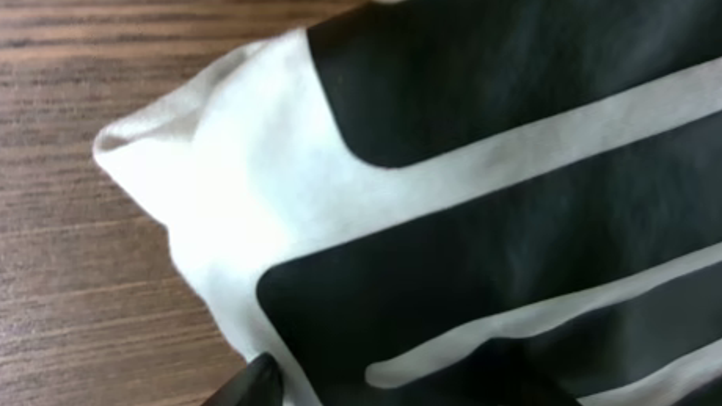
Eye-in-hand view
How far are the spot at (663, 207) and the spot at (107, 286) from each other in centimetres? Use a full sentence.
The estimated distance from the spot at (107, 286) to the spot at (663, 207) is 11 cm.
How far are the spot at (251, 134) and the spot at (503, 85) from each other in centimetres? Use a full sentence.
The estimated distance from the spot at (503, 85) to the spot at (251, 134) is 4 cm.
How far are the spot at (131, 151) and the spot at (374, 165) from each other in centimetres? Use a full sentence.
The estimated distance from the spot at (374, 165) to the spot at (131, 151) is 4 cm.
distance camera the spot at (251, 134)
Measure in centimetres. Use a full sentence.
The distance between the lens and the spot at (251, 134) is 8 cm.
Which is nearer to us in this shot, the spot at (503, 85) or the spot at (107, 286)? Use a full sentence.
Of the spot at (503, 85) and the spot at (107, 286), the lower depth value goes to the spot at (503, 85).
